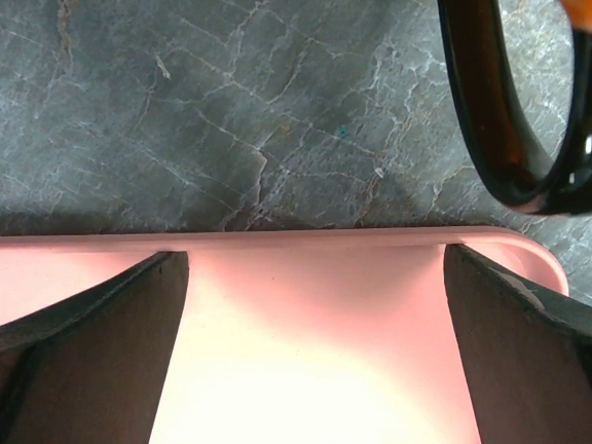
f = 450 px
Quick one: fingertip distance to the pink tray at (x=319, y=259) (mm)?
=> The pink tray at (x=319, y=259) is 8 mm away.
